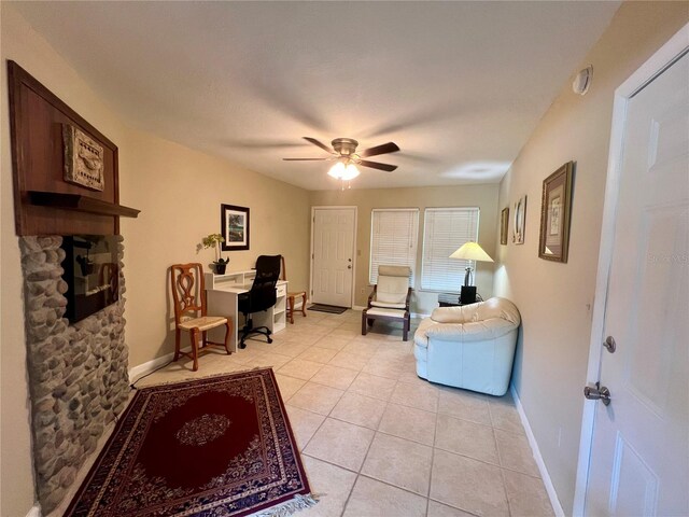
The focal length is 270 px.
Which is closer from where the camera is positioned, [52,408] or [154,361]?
[52,408]

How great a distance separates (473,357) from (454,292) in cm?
257

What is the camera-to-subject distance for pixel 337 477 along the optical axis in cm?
167

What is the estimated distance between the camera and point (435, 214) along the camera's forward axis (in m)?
4.99

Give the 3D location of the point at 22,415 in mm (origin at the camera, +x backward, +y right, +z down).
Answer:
(-1309, -1536, 746)

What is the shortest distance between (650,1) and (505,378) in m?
2.57

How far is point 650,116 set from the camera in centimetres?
92

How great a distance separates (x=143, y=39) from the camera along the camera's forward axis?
1.42 metres

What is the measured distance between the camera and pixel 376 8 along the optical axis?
3.87 ft

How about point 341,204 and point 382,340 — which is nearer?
point 382,340

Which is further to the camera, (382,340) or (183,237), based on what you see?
(382,340)

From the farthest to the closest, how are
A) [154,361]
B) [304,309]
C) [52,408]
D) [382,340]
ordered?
[304,309]
[382,340]
[154,361]
[52,408]

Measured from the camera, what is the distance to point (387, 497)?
1558 millimetres

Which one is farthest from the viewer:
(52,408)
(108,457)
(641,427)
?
(108,457)

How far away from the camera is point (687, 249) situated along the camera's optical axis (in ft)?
2.47

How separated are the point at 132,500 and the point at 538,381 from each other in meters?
2.58

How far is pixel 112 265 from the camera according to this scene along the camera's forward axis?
2.13m

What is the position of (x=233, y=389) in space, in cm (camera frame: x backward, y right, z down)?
(-257, -104, 122)

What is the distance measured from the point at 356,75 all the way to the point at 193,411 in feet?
9.04

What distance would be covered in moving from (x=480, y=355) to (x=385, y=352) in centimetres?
126

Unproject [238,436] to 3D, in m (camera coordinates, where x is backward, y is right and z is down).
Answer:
(-1.98, -0.76, 1.28)

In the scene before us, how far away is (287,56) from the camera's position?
1517 mm

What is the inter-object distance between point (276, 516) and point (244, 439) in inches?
24.9
